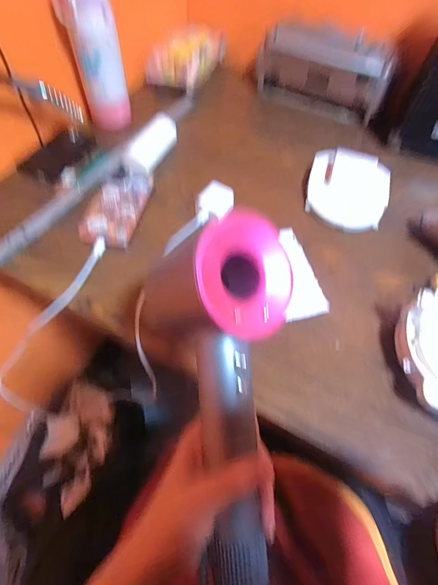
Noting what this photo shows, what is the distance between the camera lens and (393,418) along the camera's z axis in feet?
1.04

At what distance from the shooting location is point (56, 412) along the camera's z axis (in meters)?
0.74

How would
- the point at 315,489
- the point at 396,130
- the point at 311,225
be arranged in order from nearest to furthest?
the point at 315,489, the point at 311,225, the point at 396,130

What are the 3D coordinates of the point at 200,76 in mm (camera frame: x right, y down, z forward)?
(-37, -439, 612)

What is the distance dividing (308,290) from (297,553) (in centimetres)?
30.8

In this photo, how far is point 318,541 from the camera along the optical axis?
1.153 feet

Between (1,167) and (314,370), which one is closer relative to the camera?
(314,370)

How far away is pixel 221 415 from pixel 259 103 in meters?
0.69

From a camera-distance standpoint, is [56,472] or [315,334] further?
[56,472]

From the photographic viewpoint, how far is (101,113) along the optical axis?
0.52 metres

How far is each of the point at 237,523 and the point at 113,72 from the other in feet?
2.00

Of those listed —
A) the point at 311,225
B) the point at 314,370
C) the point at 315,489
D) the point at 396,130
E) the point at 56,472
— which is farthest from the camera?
the point at 56,472

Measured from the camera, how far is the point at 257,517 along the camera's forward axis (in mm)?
202

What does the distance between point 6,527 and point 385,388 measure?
841mm

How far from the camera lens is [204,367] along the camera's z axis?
211mm

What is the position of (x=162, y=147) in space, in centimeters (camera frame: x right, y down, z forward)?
(-9.2, -23.7, 49.2)

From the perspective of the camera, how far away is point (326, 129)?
1.992 feet

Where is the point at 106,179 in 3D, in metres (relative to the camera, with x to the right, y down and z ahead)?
(-0.170, -0.171, 0.457)

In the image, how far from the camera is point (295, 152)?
552 millimetres

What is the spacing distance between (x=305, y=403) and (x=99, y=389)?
0.57 metres

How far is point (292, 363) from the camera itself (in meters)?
0.34

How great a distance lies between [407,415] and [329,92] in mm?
588

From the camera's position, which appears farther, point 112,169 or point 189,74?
point 189,74
